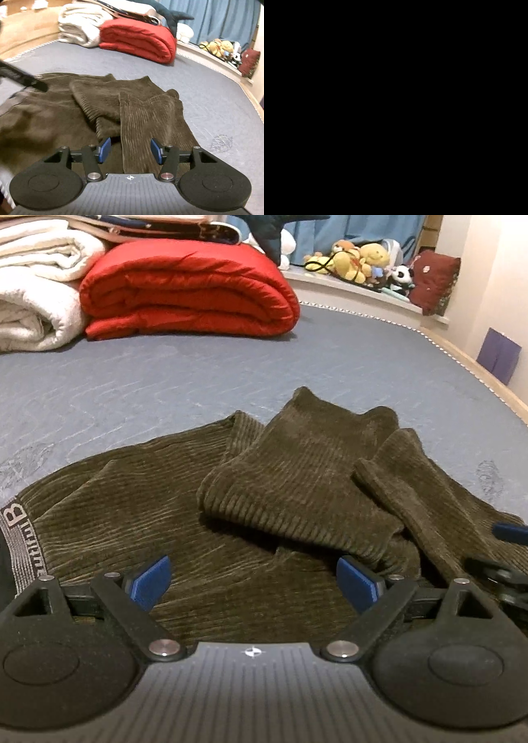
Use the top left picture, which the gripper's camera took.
Along the viewing direction, how far away is the red quilt @ x=138, y=39, in cm?
Answer: Roughly 73.9 cm.
between the point at x=165, y=12 and the grey bed @ x=206, y=92 which is further from camera
Answer: The point at x=165, y=12.
what depth is the point at x=210, y=34 at
Give it in cm.
Answer: 126.7 cm, roughly.
From the camera, how far is the point at x=171, y=205, in cm?
Answer: I'd estimate 3.7 cm.
What depth would a depth sensor at the camera report for the point at x=223, y=153, in cm?
Answer: Maybe 27.8 cm.
Now find how far the grey bed @ x=206, y=92 is from the red quilt @ x=138, y=39. Give it in cm.
Answer: It's about 55.3 cm.
What is the depth value of the point at x=89, y=57, in cm?
Answer: Looks like 68.5 cm.
Find the distance between the point at x=155, y=21 and the camera. Give it in cm.
Answer: That's 73.1 cm.
